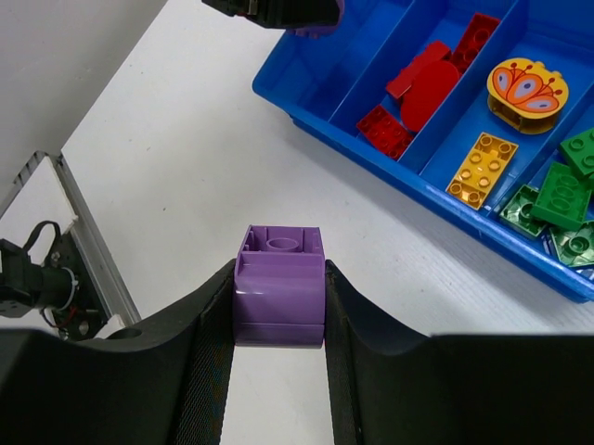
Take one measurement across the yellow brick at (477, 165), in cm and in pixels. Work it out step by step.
Actual size ≈ 3.1 cm
Edges: (466, 158), (498, 178)
Size in the image = √((498 - 466)² + (178 - 158)²) = 38 px
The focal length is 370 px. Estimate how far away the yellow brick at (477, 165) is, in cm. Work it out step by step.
Depth = focal length · actual size / size in the image = 370 · 3.1 / 38 = 30.2 cm
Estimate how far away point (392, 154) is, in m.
0.34
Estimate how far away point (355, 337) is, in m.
0.07
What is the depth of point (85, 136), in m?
0.66
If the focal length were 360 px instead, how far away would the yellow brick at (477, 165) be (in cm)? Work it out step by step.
Depth = focal length · actual size / size in the image = 360 · 3.1 / 38 = 29.4 cm
